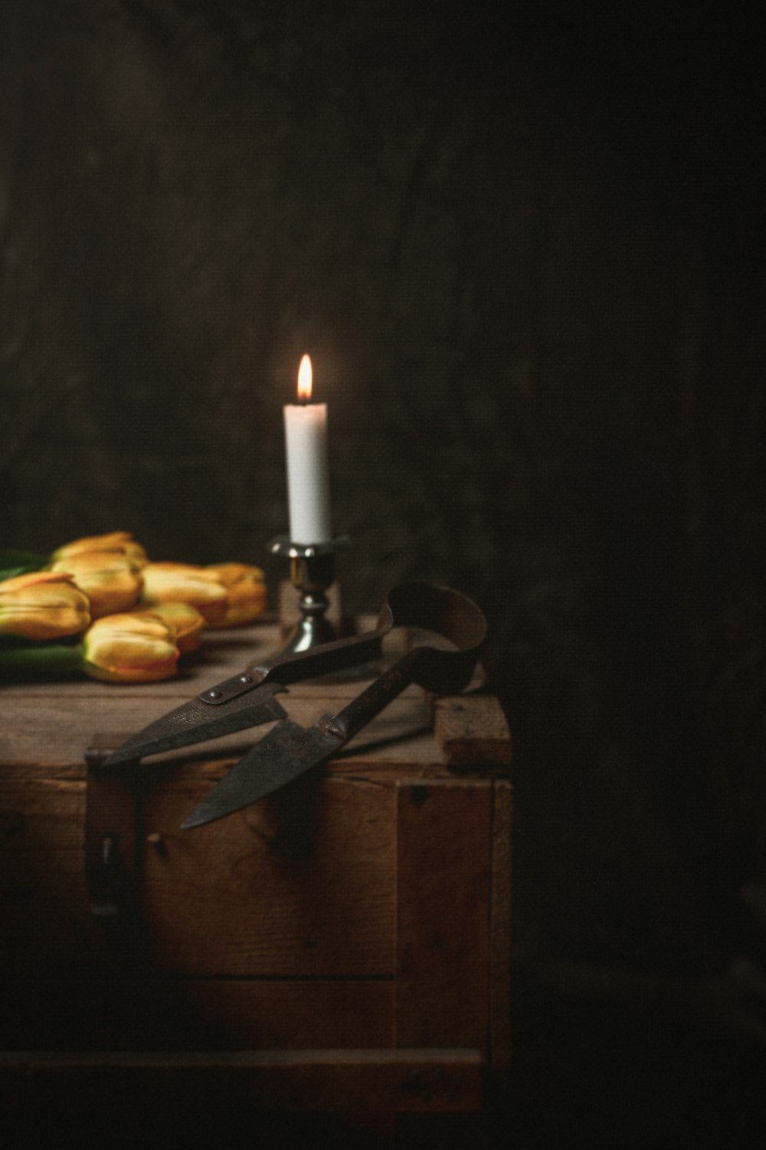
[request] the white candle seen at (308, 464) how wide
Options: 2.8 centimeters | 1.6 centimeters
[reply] 2.8 centimeters
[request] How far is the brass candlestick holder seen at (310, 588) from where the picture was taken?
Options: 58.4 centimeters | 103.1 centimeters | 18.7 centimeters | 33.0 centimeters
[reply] 103.1 centimeters
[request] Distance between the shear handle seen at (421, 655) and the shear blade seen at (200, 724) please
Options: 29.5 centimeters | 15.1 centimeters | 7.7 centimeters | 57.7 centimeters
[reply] 15.1 centimeters
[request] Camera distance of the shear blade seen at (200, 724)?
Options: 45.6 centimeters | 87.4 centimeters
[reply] 87.4 centimeters
